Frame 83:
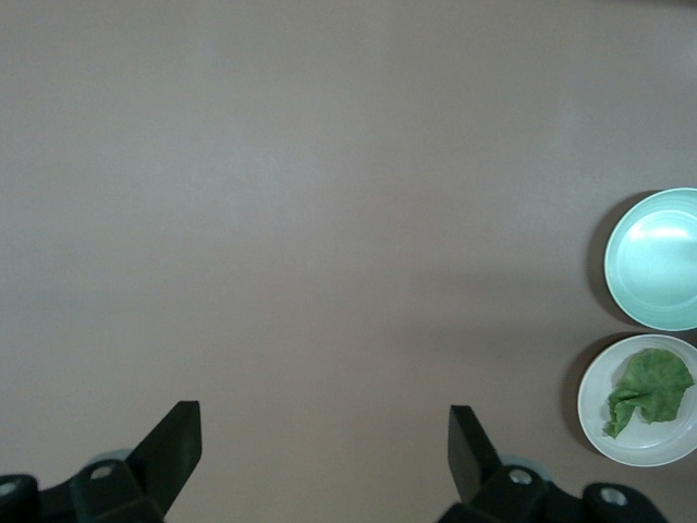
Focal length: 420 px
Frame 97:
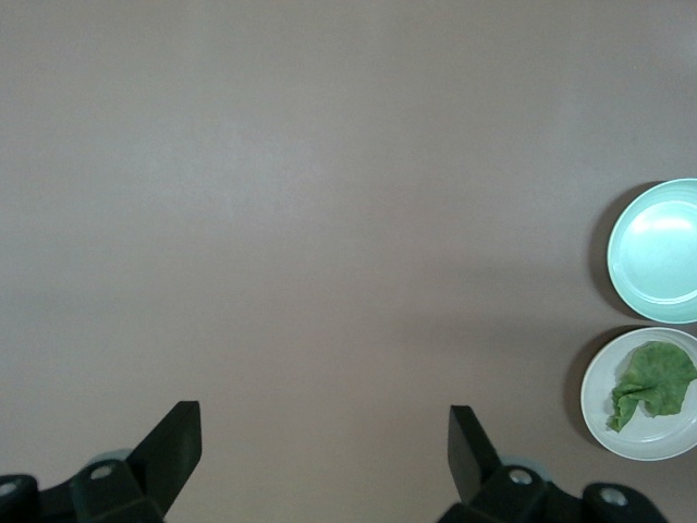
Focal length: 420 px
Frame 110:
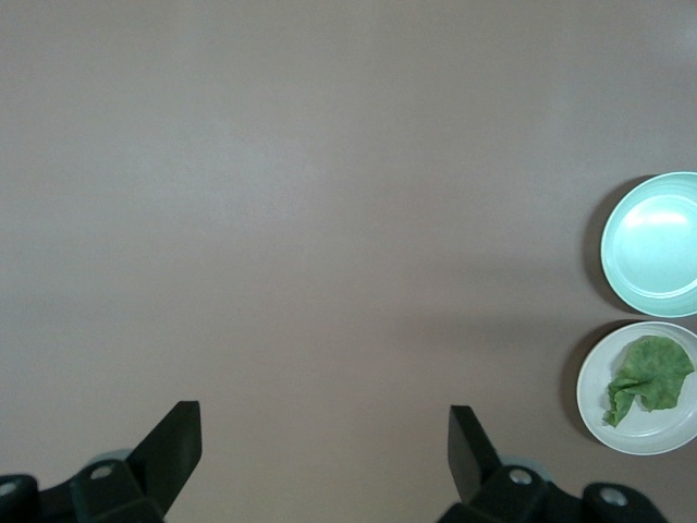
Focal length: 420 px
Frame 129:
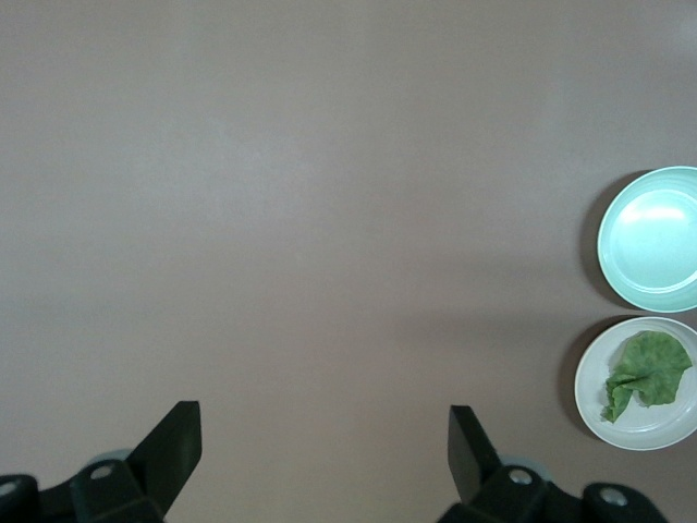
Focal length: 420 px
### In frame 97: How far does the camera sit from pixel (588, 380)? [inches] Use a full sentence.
The distance from the camera to pixel (588, 380) is 23.8 in.

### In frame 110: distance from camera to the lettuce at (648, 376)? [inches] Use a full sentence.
The range from the camera to the lettuce at (648, 376) is 23.7 in.

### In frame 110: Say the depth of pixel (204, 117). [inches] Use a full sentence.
Relative to the camera, pixel (204, 117) sits at a depth of 23.4 in.

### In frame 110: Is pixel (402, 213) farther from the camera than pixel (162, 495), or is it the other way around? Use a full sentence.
Of pixel (402, 213) and pixel (162, 495), the more distant from the viewpoint is pixel (402, 213).

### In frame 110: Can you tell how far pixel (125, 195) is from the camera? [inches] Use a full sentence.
The distance from the camera to pixel (125, 195) is 24.0 in.

